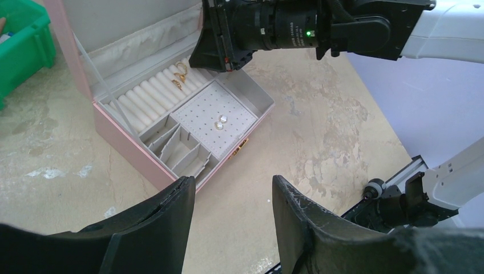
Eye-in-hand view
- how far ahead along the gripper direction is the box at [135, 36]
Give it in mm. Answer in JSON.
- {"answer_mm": 227}
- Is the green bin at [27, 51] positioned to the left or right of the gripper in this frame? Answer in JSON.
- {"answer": "left"}
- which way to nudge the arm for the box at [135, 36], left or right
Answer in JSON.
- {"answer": "left"}
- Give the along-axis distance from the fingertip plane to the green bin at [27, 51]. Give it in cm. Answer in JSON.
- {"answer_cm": 21.4}
